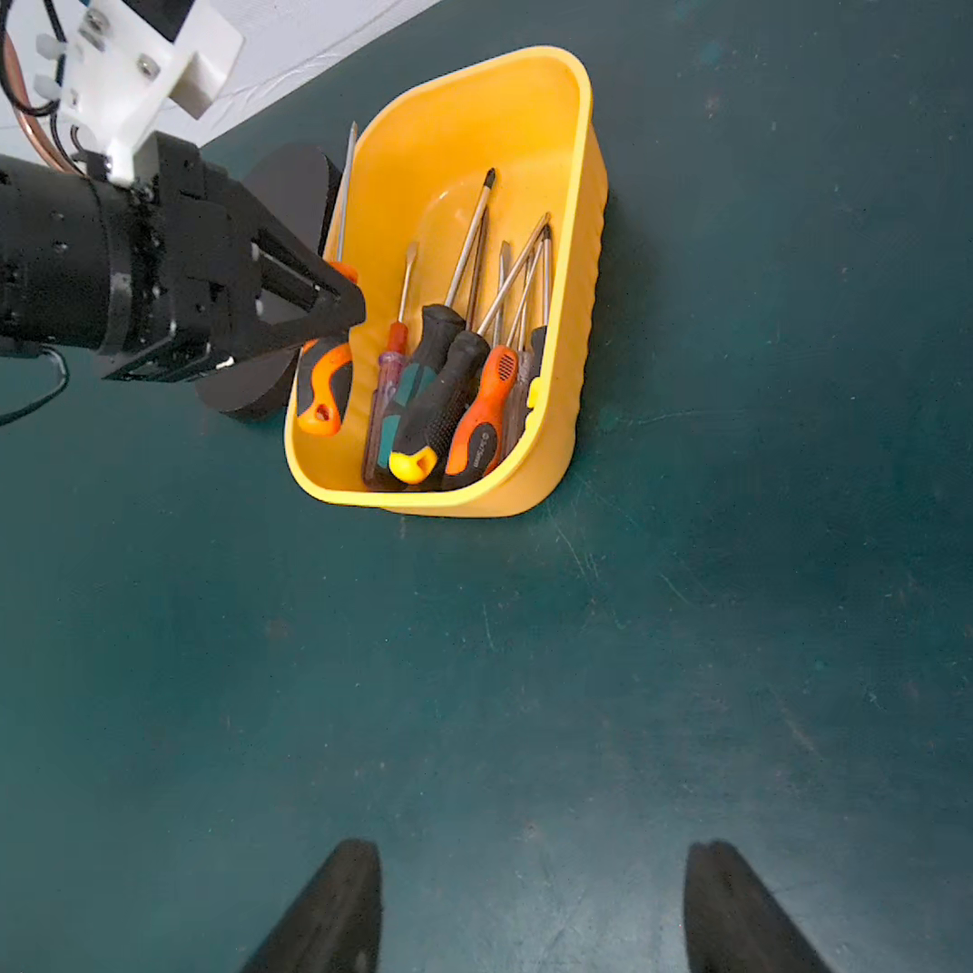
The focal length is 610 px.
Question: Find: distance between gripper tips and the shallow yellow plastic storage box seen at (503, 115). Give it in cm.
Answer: 41.7

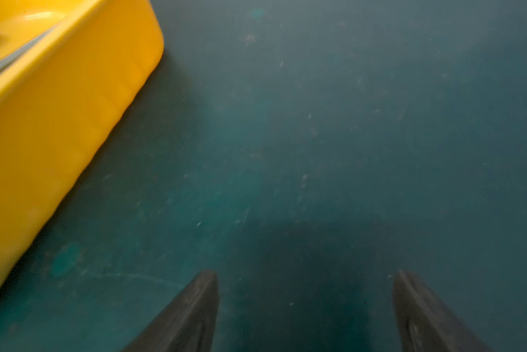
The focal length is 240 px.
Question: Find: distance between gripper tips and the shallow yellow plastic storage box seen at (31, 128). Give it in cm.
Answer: 13.4

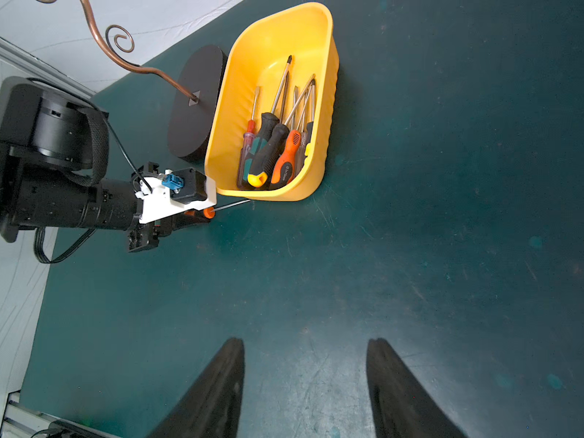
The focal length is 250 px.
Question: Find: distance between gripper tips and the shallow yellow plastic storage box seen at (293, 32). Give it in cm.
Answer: 40.8

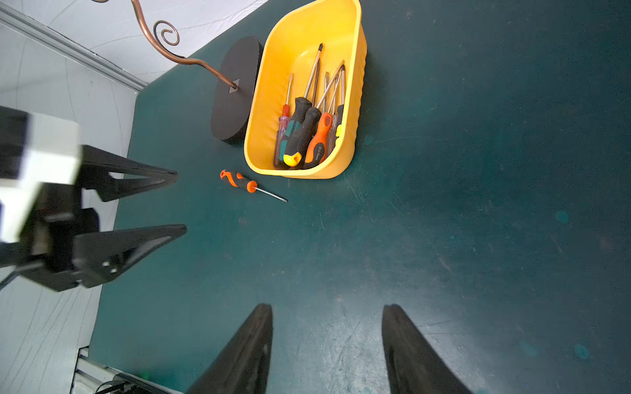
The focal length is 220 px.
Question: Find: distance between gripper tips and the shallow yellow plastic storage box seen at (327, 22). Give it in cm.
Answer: 40.3

